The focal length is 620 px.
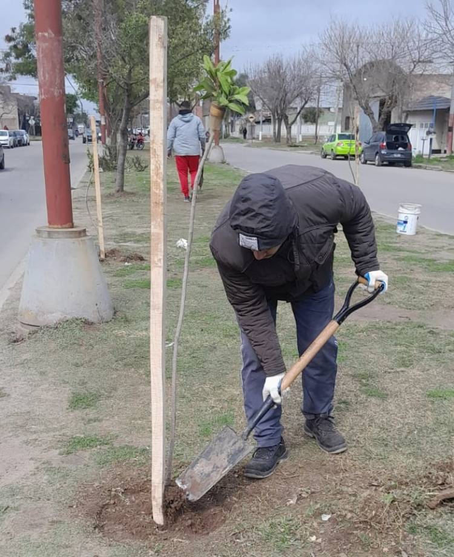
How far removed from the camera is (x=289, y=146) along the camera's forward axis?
1948 inches

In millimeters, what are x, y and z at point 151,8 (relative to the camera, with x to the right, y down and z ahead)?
(-1431, -5121, 11742)

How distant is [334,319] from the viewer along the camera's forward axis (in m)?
2.85

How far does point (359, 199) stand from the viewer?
2850 mm

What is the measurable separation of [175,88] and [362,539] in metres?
14.8

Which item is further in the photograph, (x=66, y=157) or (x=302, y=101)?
(x=302, y=101)

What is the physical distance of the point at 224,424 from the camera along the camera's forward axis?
345cm

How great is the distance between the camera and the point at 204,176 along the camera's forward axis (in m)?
18.2

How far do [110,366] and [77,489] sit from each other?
4.66ft

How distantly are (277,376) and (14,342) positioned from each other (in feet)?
8.98

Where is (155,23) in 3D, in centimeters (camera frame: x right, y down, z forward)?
(-26, -92, 222)

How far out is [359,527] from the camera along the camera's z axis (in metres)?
2.56

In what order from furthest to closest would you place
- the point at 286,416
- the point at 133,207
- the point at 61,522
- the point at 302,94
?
1. the point at 302,94
2. the point at 133,207
3. the point at 286,416
4. the point at 61,522

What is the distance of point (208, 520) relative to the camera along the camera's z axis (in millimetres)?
2740

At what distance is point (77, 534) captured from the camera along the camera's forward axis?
2.58 metres

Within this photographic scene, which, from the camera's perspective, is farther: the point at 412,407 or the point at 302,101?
the point at 302,101

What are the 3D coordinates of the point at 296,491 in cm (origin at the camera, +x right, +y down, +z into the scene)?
(32, 99, 287)

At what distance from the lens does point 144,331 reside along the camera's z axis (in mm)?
4887

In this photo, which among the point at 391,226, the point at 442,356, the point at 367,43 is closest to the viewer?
the point at 442,356

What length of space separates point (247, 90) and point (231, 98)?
86 mm

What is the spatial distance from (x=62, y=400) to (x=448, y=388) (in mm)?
2397

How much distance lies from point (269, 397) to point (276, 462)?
0.48 meters

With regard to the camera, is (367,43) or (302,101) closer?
(367,43)
